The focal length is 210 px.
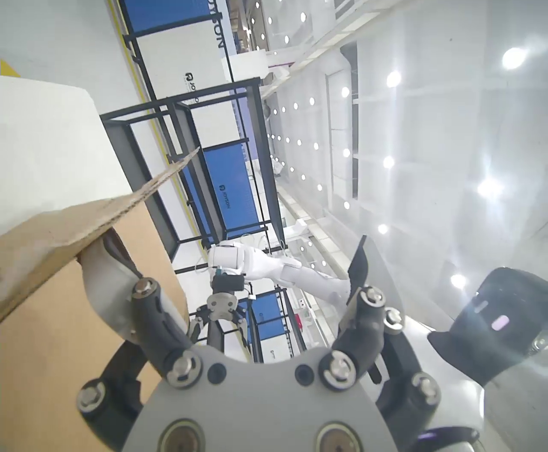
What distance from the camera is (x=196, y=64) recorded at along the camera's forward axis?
2.43 meters

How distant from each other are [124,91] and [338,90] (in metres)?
4.46

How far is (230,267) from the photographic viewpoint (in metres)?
0.57

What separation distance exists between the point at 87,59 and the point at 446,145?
487.5 cm

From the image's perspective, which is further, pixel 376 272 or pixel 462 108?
pixel 462 108

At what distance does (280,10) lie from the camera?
166.87 inches

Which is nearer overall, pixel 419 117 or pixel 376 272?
pixel 376 272

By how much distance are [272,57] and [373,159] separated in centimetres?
332.7

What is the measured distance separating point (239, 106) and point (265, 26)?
3.49 meters

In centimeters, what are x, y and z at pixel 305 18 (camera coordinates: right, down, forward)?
(94.0, -450.5, 406.6)

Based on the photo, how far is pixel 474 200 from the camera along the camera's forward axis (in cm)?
319.2

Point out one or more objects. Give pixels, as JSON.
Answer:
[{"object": "cardboard", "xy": [64, 322]}]

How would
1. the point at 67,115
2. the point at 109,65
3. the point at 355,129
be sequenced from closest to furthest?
1. the point at 67,115
2. the point at 109,65
3. the point at 355,129

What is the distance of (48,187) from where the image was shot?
0.32 metres

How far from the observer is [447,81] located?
293.8 cm

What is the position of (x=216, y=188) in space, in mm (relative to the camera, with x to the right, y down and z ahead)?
(-703, -638, 3169)

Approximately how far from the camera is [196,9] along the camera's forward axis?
2.16m

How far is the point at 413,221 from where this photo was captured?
13.881ft
